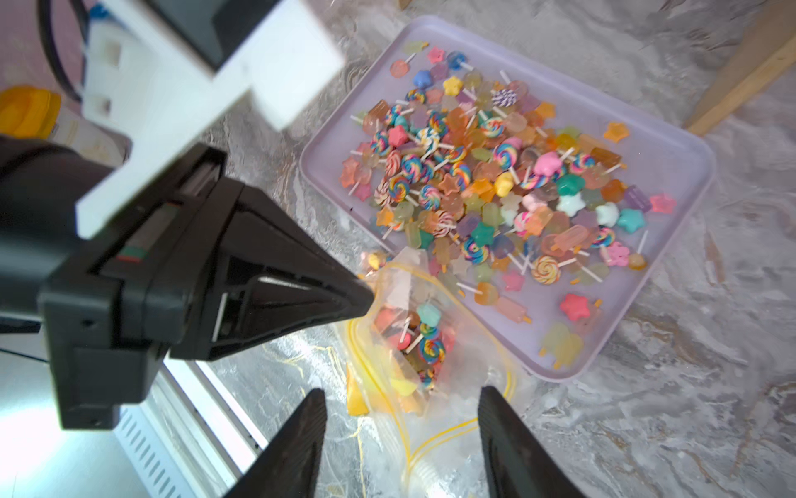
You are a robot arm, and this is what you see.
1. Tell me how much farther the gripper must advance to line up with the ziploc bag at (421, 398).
10 centimeters from the fingertips.
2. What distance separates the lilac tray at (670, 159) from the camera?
Approximately 28 centimeters.
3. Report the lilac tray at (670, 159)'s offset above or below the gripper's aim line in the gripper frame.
Just 3 centimeters up.
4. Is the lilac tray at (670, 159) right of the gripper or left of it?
Hmm, right.
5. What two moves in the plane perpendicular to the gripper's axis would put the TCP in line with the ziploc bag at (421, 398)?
Move the gripper 2 centimeters right and 13 centimeters down.
